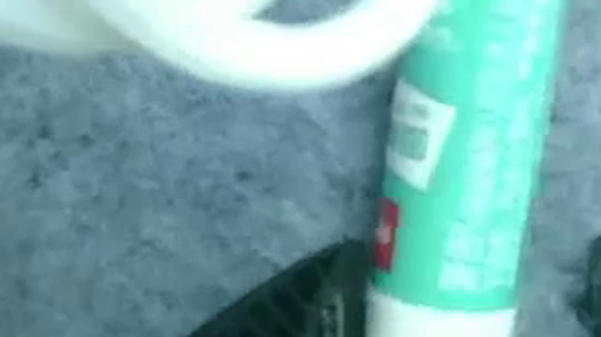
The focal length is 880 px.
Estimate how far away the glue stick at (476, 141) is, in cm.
11.4
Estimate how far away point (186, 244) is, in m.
0.127
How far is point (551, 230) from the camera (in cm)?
12.3
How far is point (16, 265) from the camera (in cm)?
12.9
